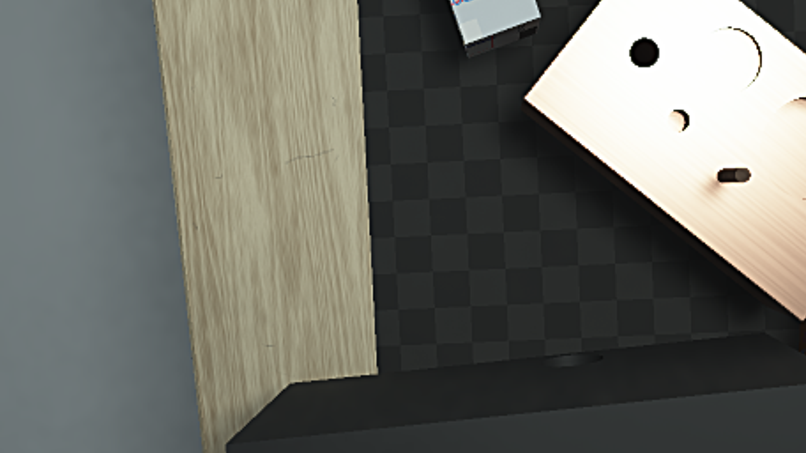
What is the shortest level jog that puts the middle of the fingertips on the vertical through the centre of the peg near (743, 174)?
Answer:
0.11 m.
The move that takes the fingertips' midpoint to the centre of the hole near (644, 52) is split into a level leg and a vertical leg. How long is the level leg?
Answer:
0.12 m.
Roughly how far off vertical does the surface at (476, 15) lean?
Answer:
90°.
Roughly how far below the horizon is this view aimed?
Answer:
84°.
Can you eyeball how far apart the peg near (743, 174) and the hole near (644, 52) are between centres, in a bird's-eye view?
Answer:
0.05 m.
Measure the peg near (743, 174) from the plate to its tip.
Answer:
0.03 m.
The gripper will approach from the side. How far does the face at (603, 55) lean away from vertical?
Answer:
90°.
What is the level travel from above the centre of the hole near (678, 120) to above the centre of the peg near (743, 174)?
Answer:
0.03 m.
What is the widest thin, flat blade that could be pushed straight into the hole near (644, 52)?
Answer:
0.01 m.
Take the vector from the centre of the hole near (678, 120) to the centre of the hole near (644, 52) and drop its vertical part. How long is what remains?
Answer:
0.03 m.
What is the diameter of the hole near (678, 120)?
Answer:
0.01 m.
